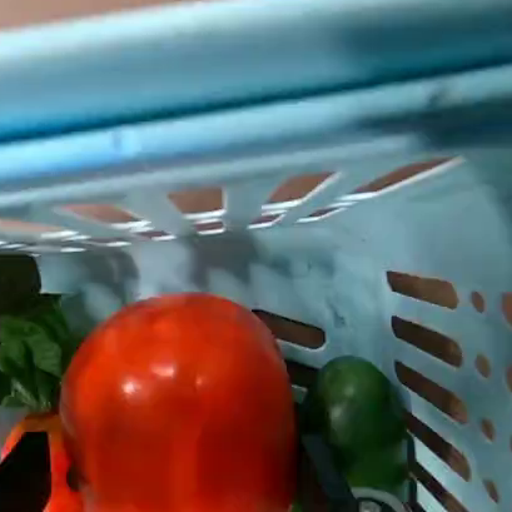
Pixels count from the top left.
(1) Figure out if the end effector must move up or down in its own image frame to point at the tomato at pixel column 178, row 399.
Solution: up
